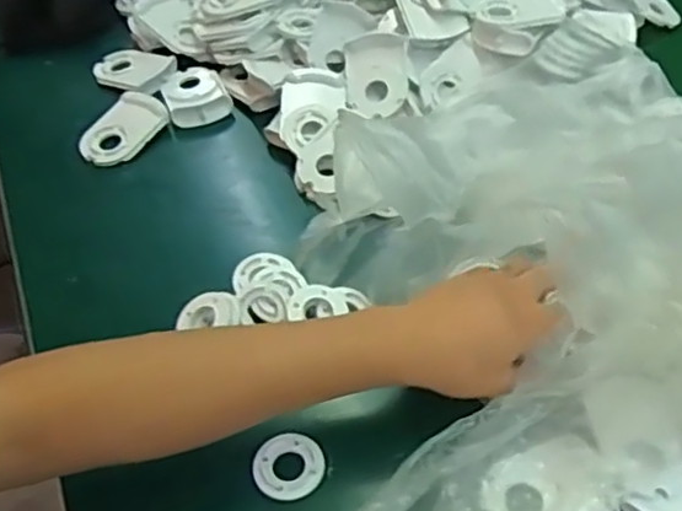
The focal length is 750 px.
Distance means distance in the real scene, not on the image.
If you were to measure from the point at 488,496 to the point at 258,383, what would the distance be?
15.6 cm

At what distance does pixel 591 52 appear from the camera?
2.194ft

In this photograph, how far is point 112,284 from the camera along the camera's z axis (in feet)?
1.93

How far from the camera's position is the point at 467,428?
46.6 cm

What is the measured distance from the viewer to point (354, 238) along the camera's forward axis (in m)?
0.61

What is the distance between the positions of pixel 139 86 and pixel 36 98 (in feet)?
0.34

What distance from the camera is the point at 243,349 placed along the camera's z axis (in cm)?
44.3

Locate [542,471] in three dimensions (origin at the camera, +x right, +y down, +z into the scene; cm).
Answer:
(12.5, 13.4, 46.2)

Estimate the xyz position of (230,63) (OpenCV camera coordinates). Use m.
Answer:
(-0.109, -0.190, 0.749)

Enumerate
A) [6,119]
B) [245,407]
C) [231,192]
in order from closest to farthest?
[245,407] → [231,192] → [6,119]

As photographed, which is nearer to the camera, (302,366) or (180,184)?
(302,366)

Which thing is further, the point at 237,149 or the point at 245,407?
the point at 237,149

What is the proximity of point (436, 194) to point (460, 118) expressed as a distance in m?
0.12

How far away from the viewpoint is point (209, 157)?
27.40 inches

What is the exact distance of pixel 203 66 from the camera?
0.77 metres

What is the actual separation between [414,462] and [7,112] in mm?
547

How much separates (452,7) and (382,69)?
0.285 feet

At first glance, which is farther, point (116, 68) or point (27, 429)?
point (116, 68)

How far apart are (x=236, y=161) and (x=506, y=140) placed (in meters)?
0.26

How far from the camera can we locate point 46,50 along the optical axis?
0.80 m

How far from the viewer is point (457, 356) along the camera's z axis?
0.46 metres

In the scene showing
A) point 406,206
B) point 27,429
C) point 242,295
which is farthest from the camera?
point 242,295

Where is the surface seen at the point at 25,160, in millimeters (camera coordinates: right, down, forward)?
(-293, -88, 709)
